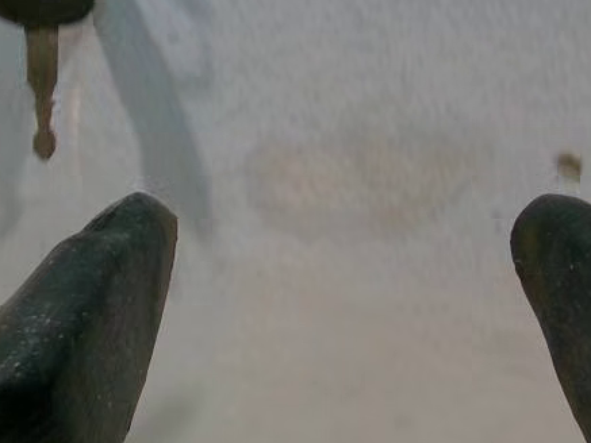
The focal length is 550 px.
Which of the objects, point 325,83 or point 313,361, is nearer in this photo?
point 325,83

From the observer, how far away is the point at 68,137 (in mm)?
204

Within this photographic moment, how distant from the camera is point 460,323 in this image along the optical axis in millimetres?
197

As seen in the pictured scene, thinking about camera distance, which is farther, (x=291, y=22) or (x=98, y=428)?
(x=291, y=22)

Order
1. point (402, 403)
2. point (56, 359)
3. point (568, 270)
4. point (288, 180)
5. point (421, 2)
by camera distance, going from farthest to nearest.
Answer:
point (402, 403), point (288, 180), point (421, 2), point (568, 270), point (56, 359)

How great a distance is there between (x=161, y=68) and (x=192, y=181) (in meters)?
0.042

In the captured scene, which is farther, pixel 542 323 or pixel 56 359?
pixel 542 323

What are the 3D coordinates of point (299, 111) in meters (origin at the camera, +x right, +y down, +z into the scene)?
(0.001, -0.036, 0.175)

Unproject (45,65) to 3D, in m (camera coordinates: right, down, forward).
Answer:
(-0.089, -0.056, 0.193)

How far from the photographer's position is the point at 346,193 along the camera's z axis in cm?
18.5

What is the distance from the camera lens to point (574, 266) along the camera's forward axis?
0.269 feet

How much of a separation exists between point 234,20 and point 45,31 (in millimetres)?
71

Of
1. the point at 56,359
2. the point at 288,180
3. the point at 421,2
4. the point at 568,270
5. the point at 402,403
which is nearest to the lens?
the point at 56,359

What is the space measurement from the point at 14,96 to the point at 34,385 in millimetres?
178

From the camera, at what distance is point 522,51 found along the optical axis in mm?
149

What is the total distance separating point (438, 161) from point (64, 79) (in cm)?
13.3

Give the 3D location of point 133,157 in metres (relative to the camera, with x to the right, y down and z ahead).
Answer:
(-0.060, -0.024, 0.201)

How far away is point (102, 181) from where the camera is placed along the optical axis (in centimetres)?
21.0

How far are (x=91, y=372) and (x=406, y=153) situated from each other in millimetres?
128

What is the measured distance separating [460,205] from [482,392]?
0.078m

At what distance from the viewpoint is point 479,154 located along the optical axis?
6.56 inches

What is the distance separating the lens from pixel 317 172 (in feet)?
0.605

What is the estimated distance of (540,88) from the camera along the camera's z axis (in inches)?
6.01
